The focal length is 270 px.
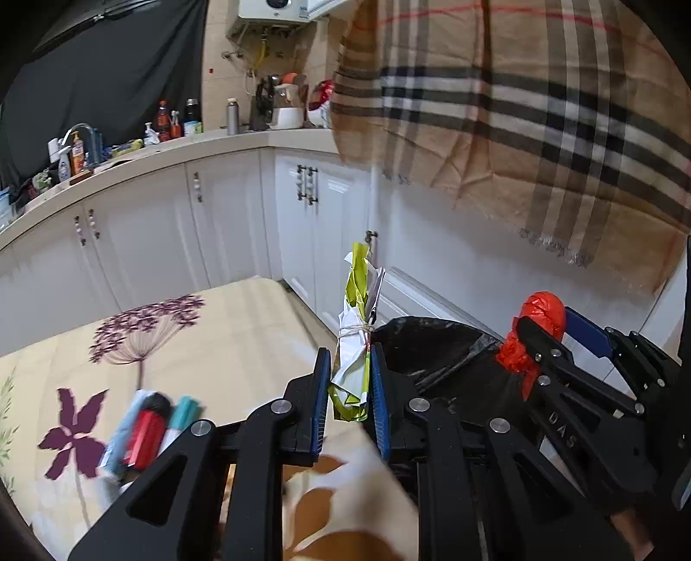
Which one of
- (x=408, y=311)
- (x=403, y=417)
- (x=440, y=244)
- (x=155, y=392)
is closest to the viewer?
(x=403, y=417)

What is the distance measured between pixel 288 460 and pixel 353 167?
0.62m

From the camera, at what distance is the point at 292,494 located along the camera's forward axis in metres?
0.13

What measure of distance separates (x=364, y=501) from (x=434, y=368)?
0.29 meters

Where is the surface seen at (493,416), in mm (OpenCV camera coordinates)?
(209, 183, 309)

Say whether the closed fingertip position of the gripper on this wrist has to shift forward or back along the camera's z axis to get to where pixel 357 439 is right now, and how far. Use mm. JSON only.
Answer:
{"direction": "forward", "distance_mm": 36}

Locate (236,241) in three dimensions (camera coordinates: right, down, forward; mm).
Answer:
(-474, -202, 1028)

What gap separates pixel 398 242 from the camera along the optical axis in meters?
0.55

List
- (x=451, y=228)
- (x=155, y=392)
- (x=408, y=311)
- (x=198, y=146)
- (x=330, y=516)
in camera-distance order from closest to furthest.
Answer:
1. (x=330, y=516)
2. (x=155, y=392)
3. (x=451, y=228)
4. (x=408, y=311)
5. (x=198, y=146)

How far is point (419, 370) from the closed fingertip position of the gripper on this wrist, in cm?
31.0

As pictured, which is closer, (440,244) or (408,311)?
(440,244)

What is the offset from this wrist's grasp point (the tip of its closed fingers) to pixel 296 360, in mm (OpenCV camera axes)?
(-46, 27, 94)

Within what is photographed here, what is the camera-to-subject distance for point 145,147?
94.0 cm

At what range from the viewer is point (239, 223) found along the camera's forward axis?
1.00 meters

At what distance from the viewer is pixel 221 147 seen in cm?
77.5

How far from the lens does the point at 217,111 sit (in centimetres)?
107.2

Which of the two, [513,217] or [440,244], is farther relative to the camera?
[440,244]

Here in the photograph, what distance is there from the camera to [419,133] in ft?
1.13

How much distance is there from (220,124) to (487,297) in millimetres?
1497

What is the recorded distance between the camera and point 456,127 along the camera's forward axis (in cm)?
28.7

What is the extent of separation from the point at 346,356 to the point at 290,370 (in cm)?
12.2

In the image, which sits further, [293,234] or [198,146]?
[293,234]

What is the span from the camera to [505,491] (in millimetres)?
40

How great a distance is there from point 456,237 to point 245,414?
0.41 metres

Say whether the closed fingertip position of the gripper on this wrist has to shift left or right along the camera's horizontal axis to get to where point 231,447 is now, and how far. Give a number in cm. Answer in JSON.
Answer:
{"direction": "left", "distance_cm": 3.5}

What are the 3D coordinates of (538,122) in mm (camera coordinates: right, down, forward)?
(219, -193, 200)

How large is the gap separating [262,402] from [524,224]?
0.34m
